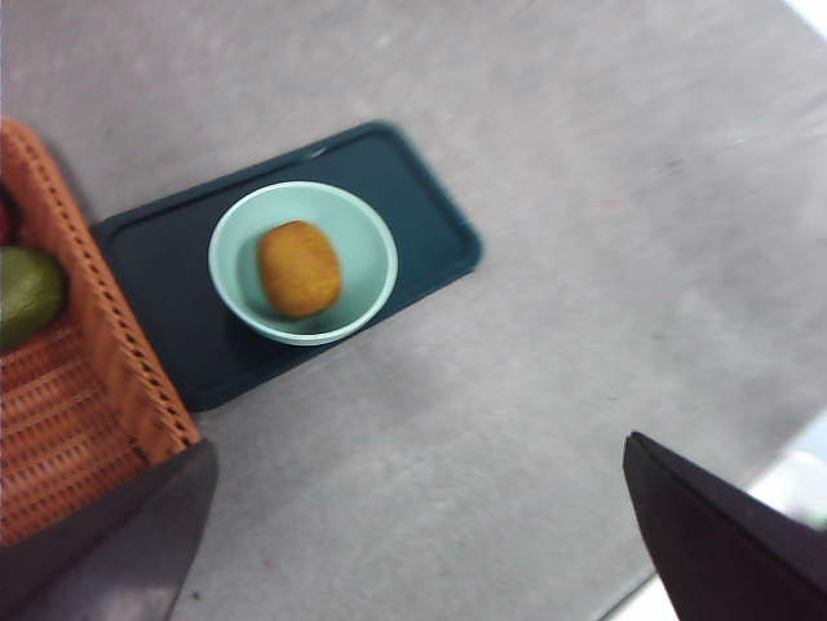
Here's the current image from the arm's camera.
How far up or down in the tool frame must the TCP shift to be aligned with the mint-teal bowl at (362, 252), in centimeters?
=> The gripper's vertical error to the mint-teal bowl at (362, 252), expressed in its own frame, is 4.1 cm down.
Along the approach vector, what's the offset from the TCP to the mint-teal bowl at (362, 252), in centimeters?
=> Still 31.7 cm.
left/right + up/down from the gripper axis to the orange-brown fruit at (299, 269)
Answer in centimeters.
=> It's 8.6 cm left and 4.2 cm down in the gripper's frame.
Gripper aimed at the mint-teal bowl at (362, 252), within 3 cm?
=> nope
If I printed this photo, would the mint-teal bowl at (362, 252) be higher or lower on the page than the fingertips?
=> In the photo, the mint-teal bowl at (362, 252) appears higher than the fingertips.
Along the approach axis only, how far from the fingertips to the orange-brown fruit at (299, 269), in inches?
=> Something like 11.0 in.
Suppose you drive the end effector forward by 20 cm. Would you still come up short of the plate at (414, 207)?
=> yep
